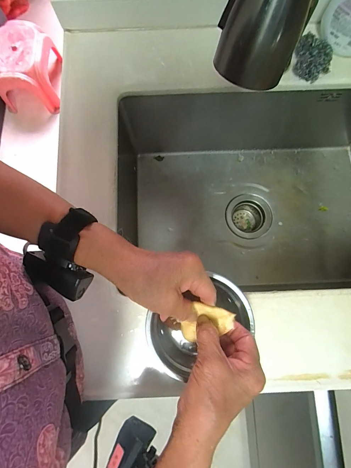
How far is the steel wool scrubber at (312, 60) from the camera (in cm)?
42.7
